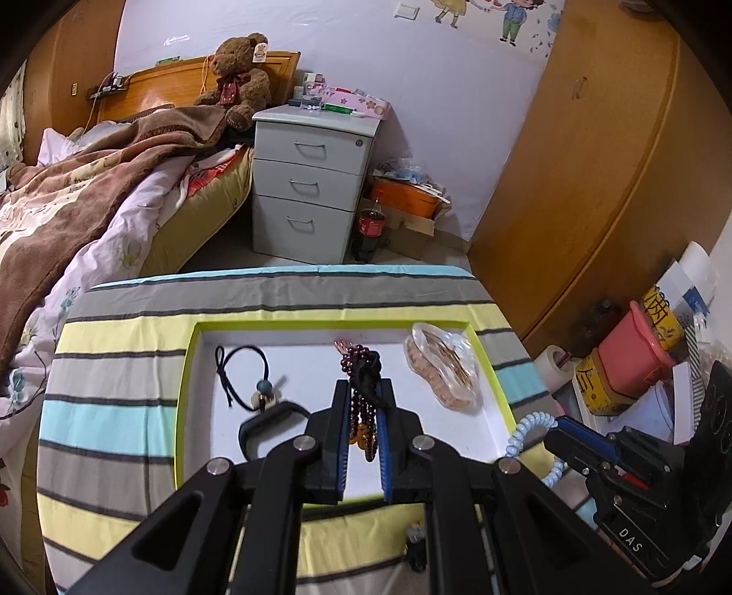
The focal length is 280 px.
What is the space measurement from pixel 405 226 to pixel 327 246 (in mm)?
340

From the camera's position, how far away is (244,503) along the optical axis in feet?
0.210

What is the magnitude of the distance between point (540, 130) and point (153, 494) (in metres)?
1.374

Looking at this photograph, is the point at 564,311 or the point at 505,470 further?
the point at 564,311

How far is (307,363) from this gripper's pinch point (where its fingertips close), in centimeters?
13.4

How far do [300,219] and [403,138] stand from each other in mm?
638

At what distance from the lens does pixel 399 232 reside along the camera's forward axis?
1.185 metres

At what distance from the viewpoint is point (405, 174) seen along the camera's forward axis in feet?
3.673

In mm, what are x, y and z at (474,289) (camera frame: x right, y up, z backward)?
(169, 39, -399)

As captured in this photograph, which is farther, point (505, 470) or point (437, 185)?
point (437, 185)

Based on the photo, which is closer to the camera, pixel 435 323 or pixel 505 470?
pixel 505 470

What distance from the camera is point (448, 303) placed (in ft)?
1.185

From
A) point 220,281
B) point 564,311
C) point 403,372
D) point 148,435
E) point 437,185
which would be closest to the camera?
point 148,435

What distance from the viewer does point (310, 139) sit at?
29.68 inches

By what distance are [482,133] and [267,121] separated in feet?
3.119

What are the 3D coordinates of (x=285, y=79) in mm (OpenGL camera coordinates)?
(-329, 1009, -860)

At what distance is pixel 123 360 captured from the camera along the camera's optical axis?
201 mm

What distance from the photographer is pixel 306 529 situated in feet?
0.522

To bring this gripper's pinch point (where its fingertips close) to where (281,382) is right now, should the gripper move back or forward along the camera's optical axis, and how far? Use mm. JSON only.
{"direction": "forward", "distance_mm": 104}

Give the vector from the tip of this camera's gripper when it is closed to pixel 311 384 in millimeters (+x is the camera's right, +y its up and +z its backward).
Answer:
(-44, -27, -110)

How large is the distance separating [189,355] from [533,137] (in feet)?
4.263

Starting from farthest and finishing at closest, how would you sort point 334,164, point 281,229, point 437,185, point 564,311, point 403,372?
point 437,185
point 281,229
point 334,164
point 564,311
point 403,372

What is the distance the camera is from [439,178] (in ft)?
4.020

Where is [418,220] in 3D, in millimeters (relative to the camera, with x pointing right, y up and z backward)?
(245, 407, -1146)

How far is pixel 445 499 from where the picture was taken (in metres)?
0.056

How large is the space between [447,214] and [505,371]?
1236 mm

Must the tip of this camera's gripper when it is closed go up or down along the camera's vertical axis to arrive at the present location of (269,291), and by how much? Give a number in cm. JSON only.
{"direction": "up", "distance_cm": 6.1}
